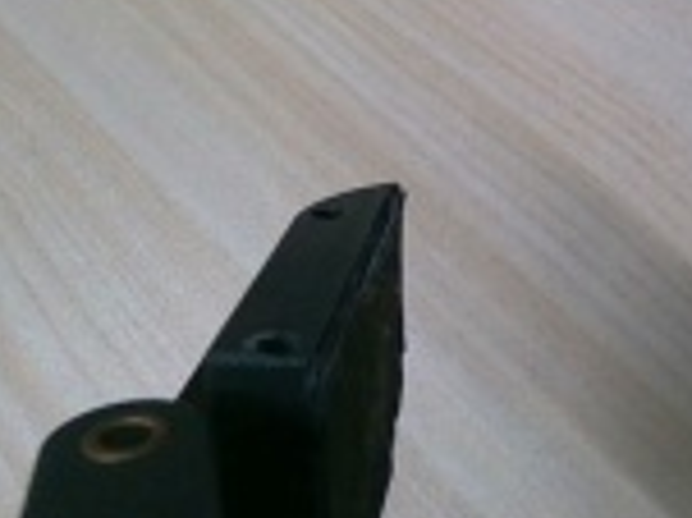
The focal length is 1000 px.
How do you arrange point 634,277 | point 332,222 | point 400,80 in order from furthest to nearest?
1. point 400,80
2. point 634,277
3. point 332,222

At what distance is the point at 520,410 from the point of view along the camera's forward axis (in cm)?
13.6

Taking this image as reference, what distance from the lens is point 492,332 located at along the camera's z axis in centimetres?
14.0

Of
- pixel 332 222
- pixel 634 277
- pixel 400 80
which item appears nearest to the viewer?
pixel 332 222

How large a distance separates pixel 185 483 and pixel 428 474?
7.9 centimetres

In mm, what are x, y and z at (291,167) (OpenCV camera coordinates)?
(-8, -15, 161)

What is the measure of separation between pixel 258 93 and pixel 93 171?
3.2cm

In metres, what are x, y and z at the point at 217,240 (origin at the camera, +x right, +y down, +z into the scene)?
(-0.019, -0.003, 0.163)

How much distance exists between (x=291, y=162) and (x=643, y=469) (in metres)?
0.072

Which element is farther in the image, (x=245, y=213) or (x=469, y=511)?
(x=245, y=213)

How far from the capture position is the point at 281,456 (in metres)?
0.072

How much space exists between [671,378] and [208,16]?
0.100m

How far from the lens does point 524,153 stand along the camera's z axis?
14.4 cm

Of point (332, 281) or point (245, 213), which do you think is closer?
point (332, 281)

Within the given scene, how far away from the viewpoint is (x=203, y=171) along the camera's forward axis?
0.550 feet

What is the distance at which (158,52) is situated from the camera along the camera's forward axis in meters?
0.178

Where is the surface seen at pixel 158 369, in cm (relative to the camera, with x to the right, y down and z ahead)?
(-2.8, 1.7, 16.2)

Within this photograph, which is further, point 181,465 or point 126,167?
point 126,167

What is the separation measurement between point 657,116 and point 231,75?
72 millimetres

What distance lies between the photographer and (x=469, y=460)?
0.137 meters

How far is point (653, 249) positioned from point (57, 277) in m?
0.098

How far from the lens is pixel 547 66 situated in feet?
0.478

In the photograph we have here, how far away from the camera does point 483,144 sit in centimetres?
14.7
